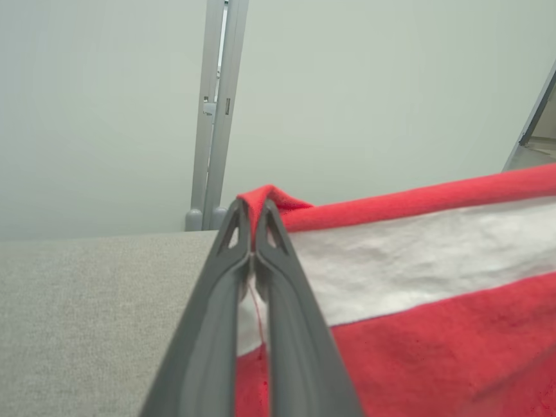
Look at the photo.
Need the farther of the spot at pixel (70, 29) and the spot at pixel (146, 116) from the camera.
The spot at pixel (146, 116), I'd say.

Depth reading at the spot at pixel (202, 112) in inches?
Depth: 24 inches.

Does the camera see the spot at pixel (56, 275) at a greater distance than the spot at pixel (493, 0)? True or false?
False.

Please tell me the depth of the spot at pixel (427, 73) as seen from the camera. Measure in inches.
It's 31 inches away.

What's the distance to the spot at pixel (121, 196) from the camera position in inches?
25 inches.

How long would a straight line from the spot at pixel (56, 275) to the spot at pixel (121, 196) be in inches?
Roughly 14 inches in a straight line.

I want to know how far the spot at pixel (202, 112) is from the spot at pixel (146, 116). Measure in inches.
About 4 inches apart.

